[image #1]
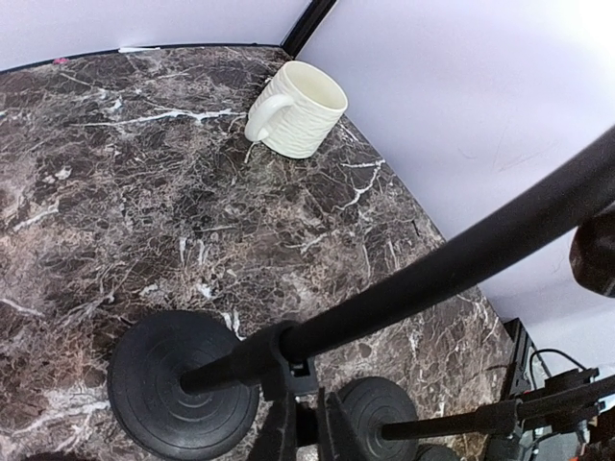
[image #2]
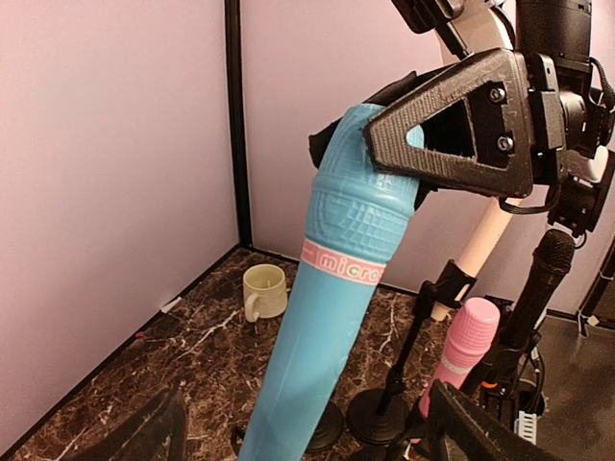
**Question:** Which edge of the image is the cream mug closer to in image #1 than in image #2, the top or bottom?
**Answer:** top

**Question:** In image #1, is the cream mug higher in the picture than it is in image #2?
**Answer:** yes

